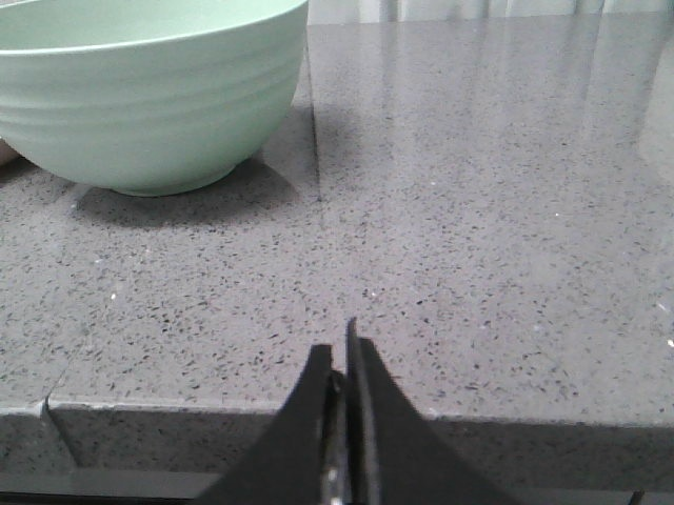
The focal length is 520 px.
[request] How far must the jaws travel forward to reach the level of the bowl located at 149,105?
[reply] I'd say 139 millimeters.
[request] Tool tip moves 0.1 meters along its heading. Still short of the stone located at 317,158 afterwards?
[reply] Yes
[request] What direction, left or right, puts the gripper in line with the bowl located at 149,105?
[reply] That's left.
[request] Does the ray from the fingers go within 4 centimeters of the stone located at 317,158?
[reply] Yes
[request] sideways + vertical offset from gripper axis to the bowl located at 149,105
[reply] It's 86 millimeters to the left and 46 millimeters up.
